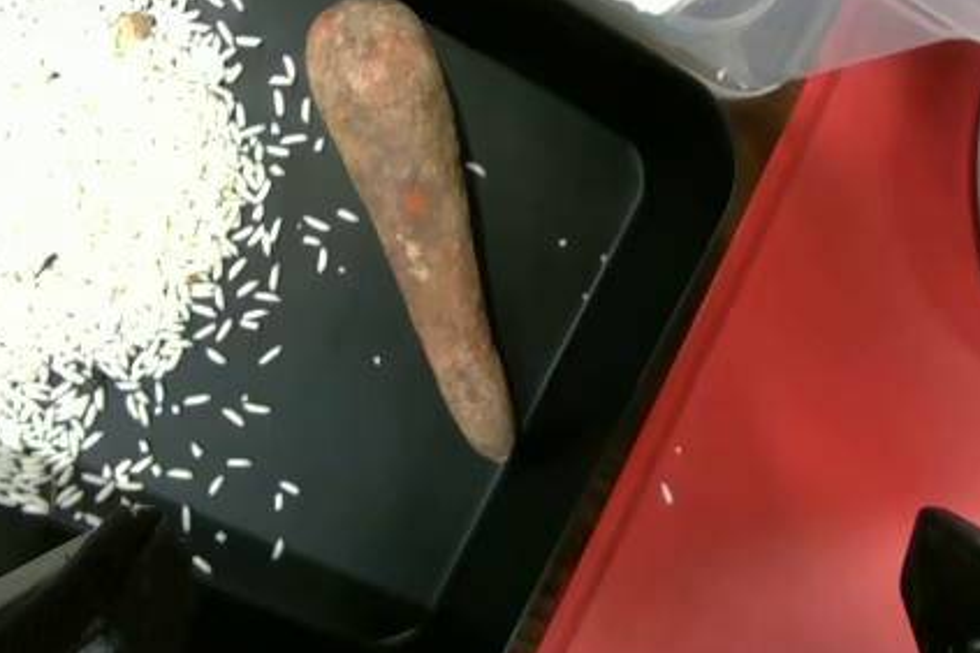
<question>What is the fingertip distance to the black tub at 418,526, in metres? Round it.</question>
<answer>~0.13 metres</answer>
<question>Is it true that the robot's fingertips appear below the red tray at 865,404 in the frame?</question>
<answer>yes</answer>
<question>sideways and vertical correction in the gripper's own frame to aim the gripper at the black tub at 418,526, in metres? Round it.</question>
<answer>left by 0.04 metres, then down by 0.09 metres</answer>
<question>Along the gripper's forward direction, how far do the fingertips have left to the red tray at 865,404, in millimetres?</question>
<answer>~132 millimetres</answer>
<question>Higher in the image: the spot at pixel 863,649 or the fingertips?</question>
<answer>the fingertips</answer>
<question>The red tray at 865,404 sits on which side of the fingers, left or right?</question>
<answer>right</answer>
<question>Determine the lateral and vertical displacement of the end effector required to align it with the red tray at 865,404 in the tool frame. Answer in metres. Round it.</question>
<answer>right by 0.10 metres, then down by 0.07 metres</answer>
